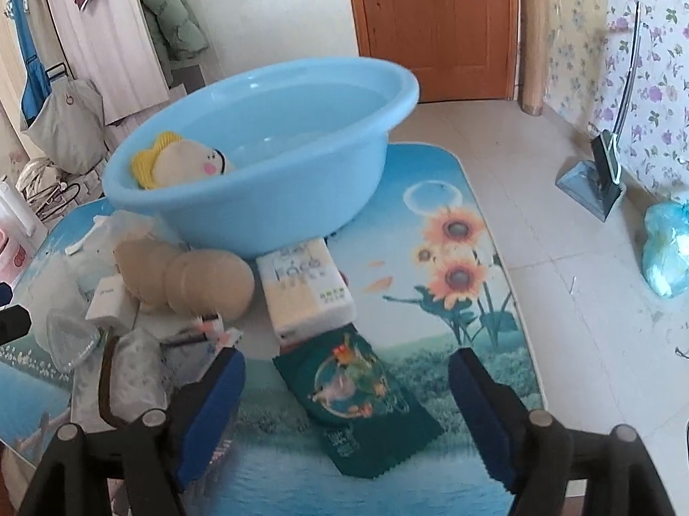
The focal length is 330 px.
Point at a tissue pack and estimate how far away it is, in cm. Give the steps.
Pixel: (308, 288)
Endpoints: (267, 305), (341, 277)
Size in pixels = √((341 - 267)² + (305 - 277)²) = 79 px
Physical size ≈ 4.4 cm
Distance = focal length × physical size / size in pixels = 330 × 4.4 / 79 = 18.4 cm
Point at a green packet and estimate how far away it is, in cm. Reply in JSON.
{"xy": [356, 400], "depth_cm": 14.9}
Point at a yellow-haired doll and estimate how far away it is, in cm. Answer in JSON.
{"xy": [179, 162], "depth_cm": 21.6}
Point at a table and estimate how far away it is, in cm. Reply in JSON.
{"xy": [297, 507], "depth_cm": 12.1}
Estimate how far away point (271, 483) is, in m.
0.13
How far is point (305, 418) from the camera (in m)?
0.15
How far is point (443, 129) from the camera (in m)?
1.38
